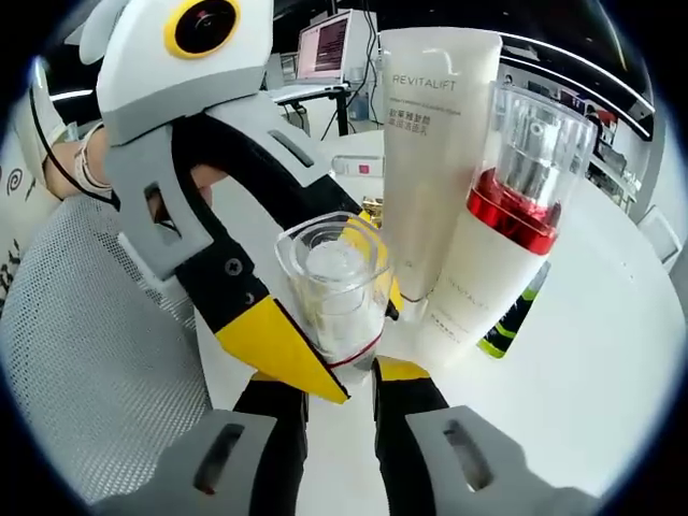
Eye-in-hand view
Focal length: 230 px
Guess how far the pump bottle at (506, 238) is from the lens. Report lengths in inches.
That's 2.4 in.
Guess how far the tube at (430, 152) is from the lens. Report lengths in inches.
That's 3.2 in.
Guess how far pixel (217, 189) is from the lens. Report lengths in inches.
That's 14.4 in.
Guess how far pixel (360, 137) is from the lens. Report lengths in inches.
That's 19.8 in.
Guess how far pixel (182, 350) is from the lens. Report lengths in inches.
That's 6.3 in.
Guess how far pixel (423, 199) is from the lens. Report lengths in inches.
That's 3.8 in.
